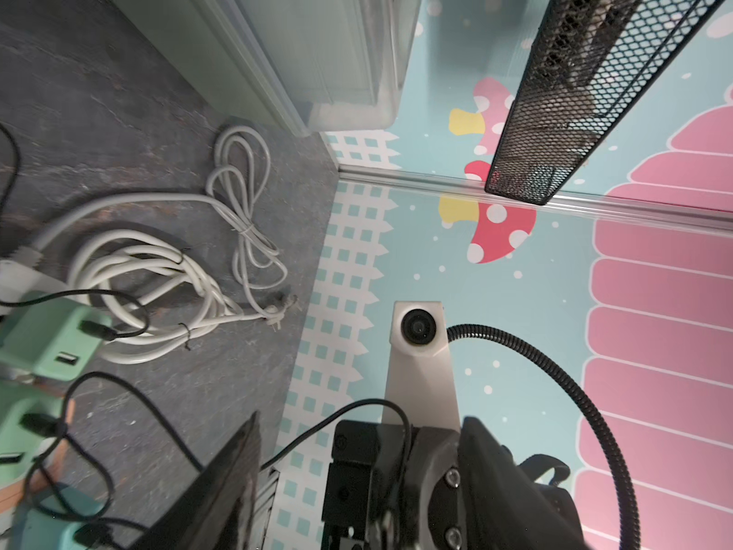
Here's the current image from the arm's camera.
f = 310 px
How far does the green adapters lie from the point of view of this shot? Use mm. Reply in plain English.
Along the camera's viewing axis, the green adapters is 172 millimetres out.
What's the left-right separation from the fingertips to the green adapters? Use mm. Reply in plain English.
The sideways correction needed to align the end effector with the green adapters is 174 millimetres left.
